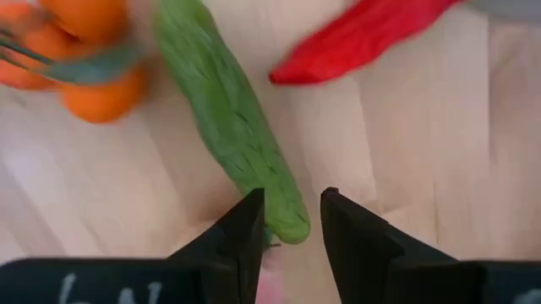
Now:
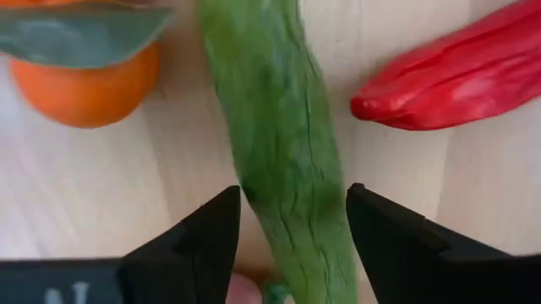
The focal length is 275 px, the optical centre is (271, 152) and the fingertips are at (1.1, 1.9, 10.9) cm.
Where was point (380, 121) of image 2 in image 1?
[290, 84]
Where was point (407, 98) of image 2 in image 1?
[302, 67]
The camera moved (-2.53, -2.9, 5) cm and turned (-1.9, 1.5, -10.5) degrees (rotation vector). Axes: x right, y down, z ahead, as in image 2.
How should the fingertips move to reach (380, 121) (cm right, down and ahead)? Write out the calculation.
In image 1: (290, 84)
Lens distortion: small
With the camera's turn undone = (290, 84) rotated by (1.9, -1.5, 10.5) degrees = (296, 78)
Shift in x = 296 - 380 = -84 px
Pixels from centre = 296 - 271 = 25 px
Depth = (focal length * move right - pixels from centre * move ahead) / shift = (275 * (-2.53) - 25 * 5) / (-84) = (-695.75 - 125) / (-84) = -820.75 / (-84) = 9.8 cm
Right of the camera = (x - centre x) * depth / focal length = (380 - 271) * 9.8 / 275 = 3.9 cm
Down from the camera = (y - centre y) * depth / focal length = (121 - 152) * 9.8 / 275 = -1.1 cm
From the fingertips = (right, down, depth) - fingertips = (3.9, -1.1, 9.8) - (1.1, 1.9, 10.9) = (2.8, -3.0, -1.1) cm
If I closed now, would that point be between the fingertips? no
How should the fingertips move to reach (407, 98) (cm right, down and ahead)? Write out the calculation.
In image 1: (302, 67)
Lens distortion: small
With the camera's turn undone = (302, 67) rotated by (1.9, -1.5, 10.5) degrees = (311, 64)
Shift in x = 311 - 407 = -96 px
Pixels from centre = 311 - 271 = 40 px
Depth = (focal length * move right - pixels from centre * move ahead) / shift = (275 * (-2.53) - 40 * 5) / (-96) = (-695.75 - 200) / (-96) = -895.75 / (-96) = 9.3 cm
Right of the camera = (x - centre x) * depth / focal length = (407 - 271) * 9.3 / 275 = 4.6 cm
Down from the camera = (y - centre y) * depth / focal length = (98 - 152) * 9.3 / 275 = -1.8 cm
From the fingertips = (right, down, depth) - fingertips = (4.6, -1.8, 9.3) - (1.1, 1.9, 10.9) = (3.5, -3.7, -1.6) cm
If I closed now, would that point be between the fingertips? no
